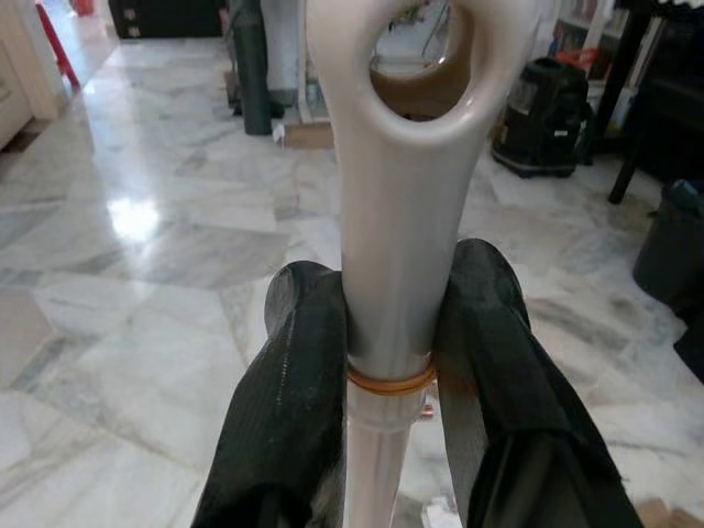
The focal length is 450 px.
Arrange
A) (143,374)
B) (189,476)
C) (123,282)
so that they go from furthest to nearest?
(123,282) → (143,374) → (189,476)

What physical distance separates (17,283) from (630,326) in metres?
1.693

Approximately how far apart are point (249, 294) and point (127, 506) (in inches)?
22.54

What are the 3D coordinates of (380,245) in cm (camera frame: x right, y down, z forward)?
(0.4, -0.3, 7.3)

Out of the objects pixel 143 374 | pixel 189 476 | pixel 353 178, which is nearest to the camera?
pixel 353 178

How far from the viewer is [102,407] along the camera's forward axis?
951 millimetres

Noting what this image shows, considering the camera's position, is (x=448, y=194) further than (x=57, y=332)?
No

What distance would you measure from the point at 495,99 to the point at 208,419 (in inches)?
39.23

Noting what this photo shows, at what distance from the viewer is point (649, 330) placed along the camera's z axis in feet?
3.888

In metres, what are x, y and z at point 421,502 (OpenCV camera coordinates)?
(0.122, 0.444, 0.826)

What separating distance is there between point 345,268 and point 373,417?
0.044 m

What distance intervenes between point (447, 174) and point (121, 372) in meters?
1.133

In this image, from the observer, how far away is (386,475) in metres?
0.144

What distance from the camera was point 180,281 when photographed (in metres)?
1.270

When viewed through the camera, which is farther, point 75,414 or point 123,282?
point 123,282

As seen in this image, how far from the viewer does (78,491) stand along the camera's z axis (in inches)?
32.47

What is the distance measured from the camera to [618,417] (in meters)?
0.970

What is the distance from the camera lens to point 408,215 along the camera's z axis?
0.069m

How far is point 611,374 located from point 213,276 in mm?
1070

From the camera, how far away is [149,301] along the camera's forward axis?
1203mm

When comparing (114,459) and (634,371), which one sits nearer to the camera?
(114,459)

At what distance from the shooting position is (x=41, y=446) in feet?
2.907

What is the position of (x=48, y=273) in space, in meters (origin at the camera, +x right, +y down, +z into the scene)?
(-0.882, 0.030, 1.276)
